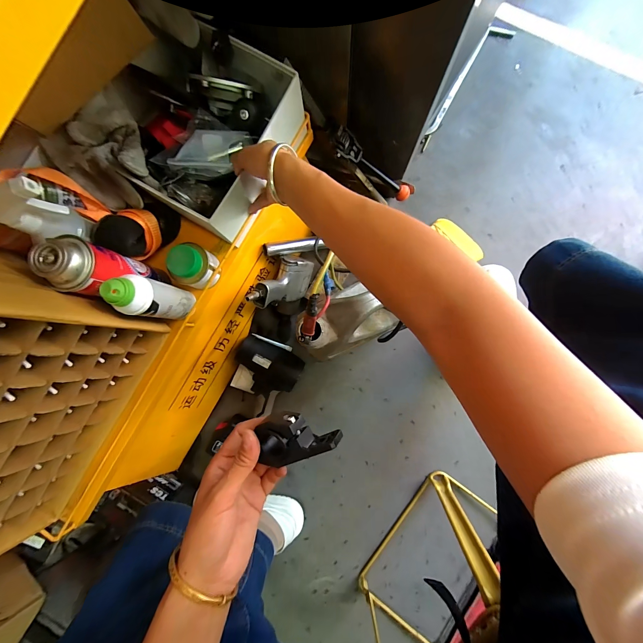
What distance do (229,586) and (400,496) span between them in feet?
1.86

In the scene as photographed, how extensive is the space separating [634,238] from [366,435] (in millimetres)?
817

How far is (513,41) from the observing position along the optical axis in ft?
2.35

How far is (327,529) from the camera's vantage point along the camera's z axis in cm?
68.3

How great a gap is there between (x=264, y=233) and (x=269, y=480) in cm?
45.7

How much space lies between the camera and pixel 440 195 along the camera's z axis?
708 mm

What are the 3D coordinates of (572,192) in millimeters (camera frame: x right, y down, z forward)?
(630, -324, 691)

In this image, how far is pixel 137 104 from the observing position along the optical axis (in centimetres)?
40.7

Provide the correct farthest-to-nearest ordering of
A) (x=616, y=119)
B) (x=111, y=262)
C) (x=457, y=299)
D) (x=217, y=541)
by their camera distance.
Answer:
(x=616, y=119) > (x=111, y=262) > (x=217, y=541) > (x=457, y=299)

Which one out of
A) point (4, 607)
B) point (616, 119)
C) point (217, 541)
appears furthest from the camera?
point (616, 119)

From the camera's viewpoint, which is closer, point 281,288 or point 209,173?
point 209,173

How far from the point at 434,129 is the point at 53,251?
787 millimetres

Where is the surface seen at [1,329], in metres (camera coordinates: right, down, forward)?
(-0.308, 0.008, 0.265)

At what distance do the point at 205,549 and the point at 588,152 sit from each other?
42.24 inches

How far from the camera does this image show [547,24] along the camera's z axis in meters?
0.72

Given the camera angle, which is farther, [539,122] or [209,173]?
[539,122]

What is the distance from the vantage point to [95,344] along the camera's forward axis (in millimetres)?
360

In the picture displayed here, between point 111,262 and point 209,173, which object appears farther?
point 209,173

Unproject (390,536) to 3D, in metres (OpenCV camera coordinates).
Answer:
(0.168, 0.523, 0.671)

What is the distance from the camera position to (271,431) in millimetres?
235

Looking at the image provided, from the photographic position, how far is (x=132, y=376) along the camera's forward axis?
45.9 centimetres

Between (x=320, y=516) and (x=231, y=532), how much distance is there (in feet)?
1.86

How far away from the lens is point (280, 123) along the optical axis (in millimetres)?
386
